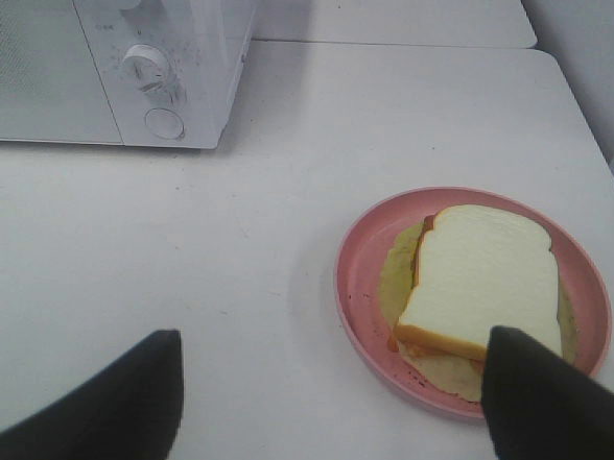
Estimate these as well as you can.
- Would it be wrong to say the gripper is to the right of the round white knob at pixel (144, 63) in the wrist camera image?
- no
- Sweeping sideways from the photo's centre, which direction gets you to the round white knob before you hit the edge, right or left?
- left
